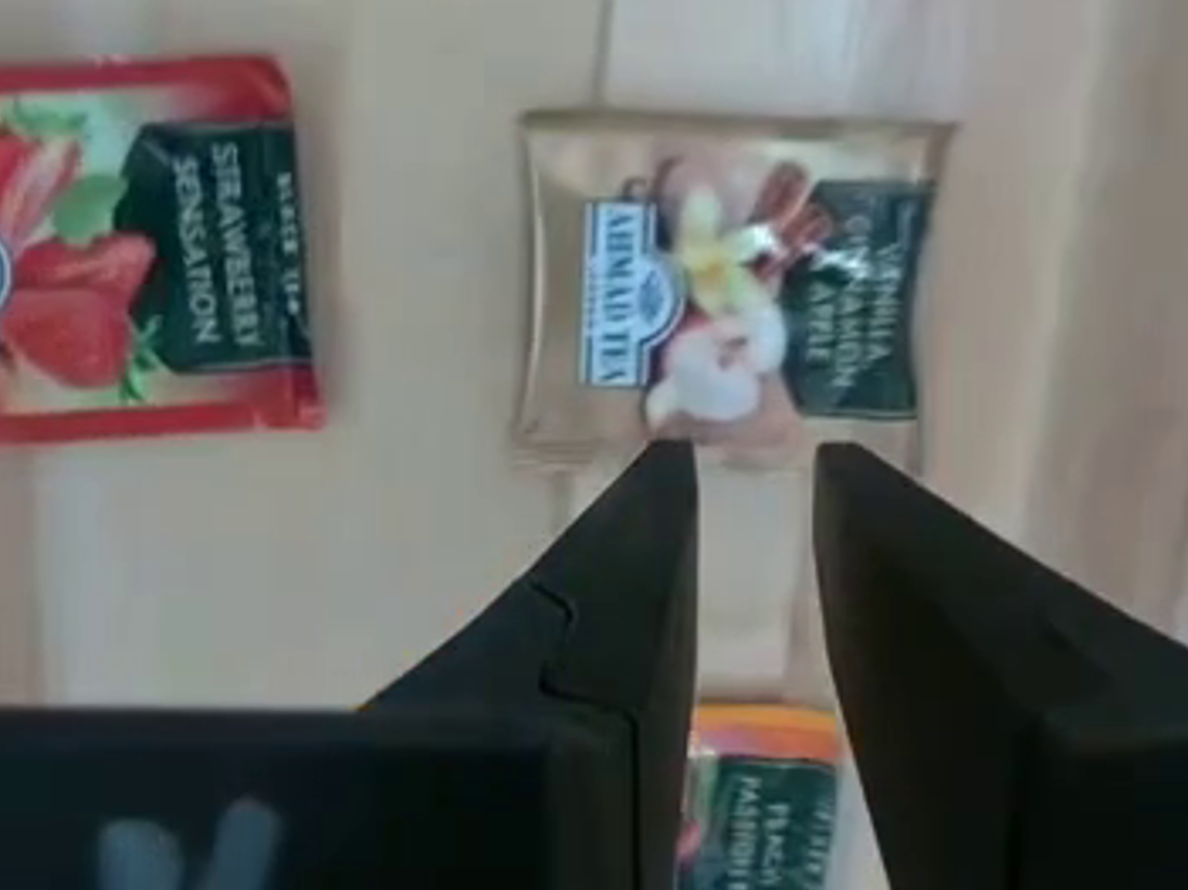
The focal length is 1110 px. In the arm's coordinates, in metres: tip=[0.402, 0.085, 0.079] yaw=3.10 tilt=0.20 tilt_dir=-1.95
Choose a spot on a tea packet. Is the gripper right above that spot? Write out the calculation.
Tea packet: pixel (732, 231)
Going straight down, the gripper lands at: (675, 311)
Offset right in the picture ≈ 0.010 m
Offset up in the picture ≈ 0.014 m
Picture right, in the arm's axes = (cos(yaw), sin(yaw)) = (cos(3.10), sin(3.10)) = (-0.999, 0.042)
Picture up, in the arm's axes = (-sin(yaw), cos(yaw)) = (-0.042, -0.999)
Move = offset right * picture right + offset up * picture up = 0.010 * (-0.999, 0.042) + 0.014 * (-0.042, -0.999) = (-0.011, -0.014) m
Target = tip + move = (0.402, 0.085) + (-0.011, -0.014) = (0.391, 0.071) m
Length of the move = sqrt((-0.011)^2 + (-0.014)^2) = 0.018 m
Lined up (within 0.02 m)? 0.018 < 0.02, so yes
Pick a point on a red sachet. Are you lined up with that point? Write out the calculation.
Red sachet: pixel (72, 197)
Going straight down, the gripper lands at: (675, 311)
Offset right in the picture ≈ -0.101 m
Offset up in the picture ≈ 0.021 m
Picture right, in the arm's axes = (cos(yaw), sin(yaw)) = (cos(3.10), sin(3.10)) = (-0.999, 0.042)
Picture up, in the arm's axes = (-sin(yaw), cos(yaw)) = (-0.042, -0.999)
Move = offset right * picture right + offset up * picture up = -0.101 * (-0.999, 0.042) + 0.021 * (-0.042, -0.999) = (0.100, -0.025) m
Target = tip + move = (0.402, 0.085) + (0.100, -0.025) = (0.502, 0.060) m
Length of the move = sqrt(0.100^2 + (-0.025)^2) = 0.103 m
Lined up (within 0.02 m)? 0.103 >= 0.02, so no
